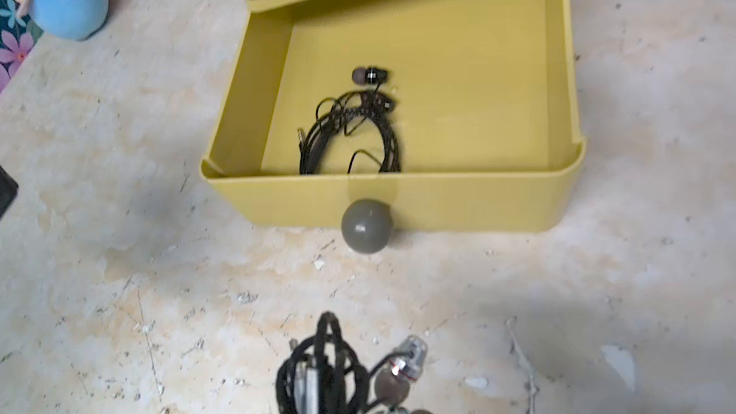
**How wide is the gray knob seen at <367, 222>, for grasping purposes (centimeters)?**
About 2.7 cm

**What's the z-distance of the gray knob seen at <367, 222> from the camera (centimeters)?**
About 21.5 cm

